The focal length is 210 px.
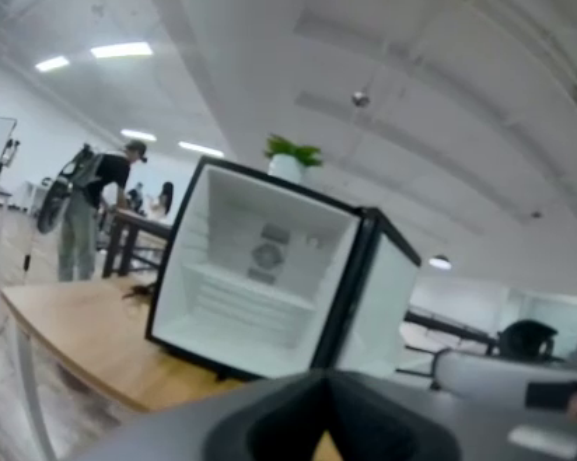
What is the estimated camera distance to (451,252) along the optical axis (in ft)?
14.592

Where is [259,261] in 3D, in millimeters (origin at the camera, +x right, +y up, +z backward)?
(-89, -93, -647)

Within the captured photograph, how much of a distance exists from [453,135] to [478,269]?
4.061 m

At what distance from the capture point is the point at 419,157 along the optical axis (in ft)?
10.185

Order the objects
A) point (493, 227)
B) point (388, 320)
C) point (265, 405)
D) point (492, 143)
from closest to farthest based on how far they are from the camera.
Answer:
point (265, 405), point (388, 320), point (492, 143), point (493, 227)

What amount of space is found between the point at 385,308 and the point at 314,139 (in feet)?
12.452

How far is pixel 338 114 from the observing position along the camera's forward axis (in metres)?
3.082

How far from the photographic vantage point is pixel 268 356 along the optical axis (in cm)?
49.0

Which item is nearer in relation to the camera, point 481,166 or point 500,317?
point 481,166

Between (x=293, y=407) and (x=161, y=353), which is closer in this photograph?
(x=293, y=407)

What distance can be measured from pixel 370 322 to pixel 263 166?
310.9 centimetres

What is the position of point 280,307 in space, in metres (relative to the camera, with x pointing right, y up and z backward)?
(-0.028, -0.236, -0.624)

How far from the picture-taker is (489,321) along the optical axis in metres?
3.678

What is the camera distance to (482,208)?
10.807ft

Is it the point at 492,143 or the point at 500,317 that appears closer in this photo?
the point at 492,143

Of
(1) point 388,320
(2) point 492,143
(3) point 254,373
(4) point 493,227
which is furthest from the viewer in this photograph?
(4) point 493,227

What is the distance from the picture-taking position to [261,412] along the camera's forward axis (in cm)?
5.5

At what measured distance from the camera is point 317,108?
10.296 ft

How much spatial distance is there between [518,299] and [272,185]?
270.62 inches

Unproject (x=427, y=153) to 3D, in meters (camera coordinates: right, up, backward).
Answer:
(2.190, 1.331, -2.941)

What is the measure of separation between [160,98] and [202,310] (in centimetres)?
408.9

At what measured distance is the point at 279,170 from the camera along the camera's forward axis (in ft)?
1.877

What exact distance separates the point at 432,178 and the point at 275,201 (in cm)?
400.0
